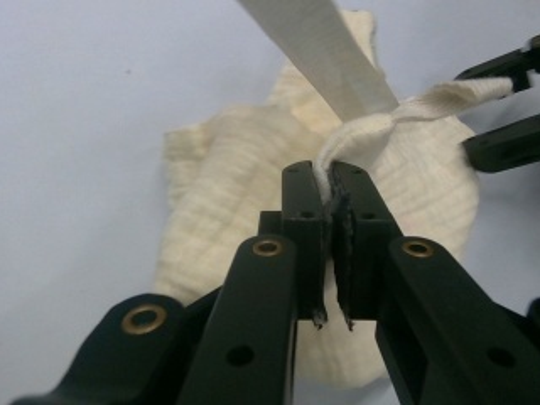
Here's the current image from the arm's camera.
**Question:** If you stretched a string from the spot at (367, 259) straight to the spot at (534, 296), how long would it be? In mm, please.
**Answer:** 158mm

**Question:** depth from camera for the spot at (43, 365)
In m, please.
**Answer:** 0.155m

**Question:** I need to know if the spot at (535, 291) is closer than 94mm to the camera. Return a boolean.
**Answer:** false

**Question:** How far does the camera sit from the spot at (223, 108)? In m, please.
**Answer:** 0.221m

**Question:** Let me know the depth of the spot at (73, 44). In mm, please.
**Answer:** 235mm

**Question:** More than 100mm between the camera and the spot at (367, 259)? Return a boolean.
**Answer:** false

